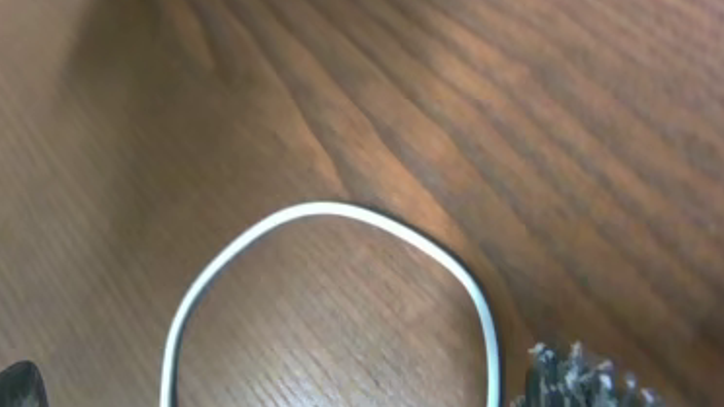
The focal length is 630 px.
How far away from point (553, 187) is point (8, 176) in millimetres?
210

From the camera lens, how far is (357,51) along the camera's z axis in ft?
0.747

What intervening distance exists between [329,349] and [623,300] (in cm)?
8.4

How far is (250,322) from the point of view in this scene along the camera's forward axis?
0.205 metres

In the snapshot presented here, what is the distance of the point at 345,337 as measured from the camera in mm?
197

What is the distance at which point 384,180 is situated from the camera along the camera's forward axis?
0.690 ft

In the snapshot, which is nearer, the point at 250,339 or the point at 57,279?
the point at 250,339

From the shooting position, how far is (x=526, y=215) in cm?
19.8

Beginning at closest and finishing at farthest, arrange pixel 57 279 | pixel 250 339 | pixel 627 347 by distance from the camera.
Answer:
pixel 627 347 → pixel 250 339 → pixel 57 279

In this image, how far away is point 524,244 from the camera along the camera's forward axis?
0.195 metres

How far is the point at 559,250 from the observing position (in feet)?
0.631

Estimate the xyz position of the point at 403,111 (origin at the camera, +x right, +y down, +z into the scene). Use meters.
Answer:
(0.013, -0.031, 0.217)

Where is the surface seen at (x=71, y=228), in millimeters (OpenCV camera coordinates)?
(-113, 10, 232)

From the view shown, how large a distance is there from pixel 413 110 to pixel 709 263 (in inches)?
3.73

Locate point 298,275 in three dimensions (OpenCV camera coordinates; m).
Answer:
(-0.021, 0.023, 0.206)

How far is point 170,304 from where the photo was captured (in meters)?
0.213

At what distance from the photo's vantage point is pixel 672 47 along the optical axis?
0.204m

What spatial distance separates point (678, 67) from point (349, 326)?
125 millimetres

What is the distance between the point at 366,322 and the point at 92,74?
156 millimetres

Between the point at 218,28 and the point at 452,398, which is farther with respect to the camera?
the point at 218,28

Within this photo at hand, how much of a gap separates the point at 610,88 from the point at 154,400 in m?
0.175

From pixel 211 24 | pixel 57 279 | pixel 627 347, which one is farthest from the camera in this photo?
pixel 211 24

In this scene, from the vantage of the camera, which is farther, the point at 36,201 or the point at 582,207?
the point at 36,201
